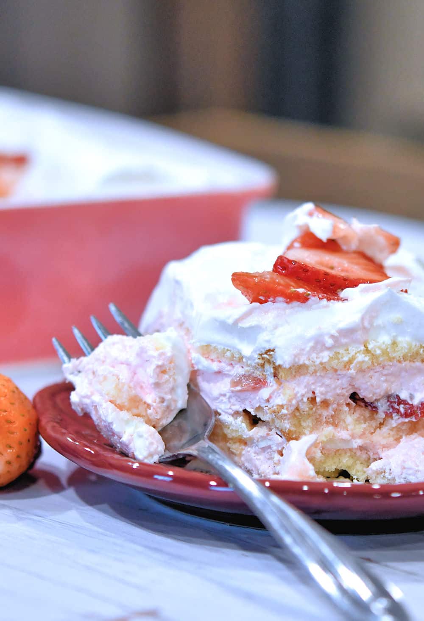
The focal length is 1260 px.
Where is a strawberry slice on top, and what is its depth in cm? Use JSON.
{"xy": [329, 268], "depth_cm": 37.5}
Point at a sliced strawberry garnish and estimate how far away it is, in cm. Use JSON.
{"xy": [349, 236], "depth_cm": 39.5}
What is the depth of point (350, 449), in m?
0.359
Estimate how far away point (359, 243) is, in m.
0.397
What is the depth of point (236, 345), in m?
0.356
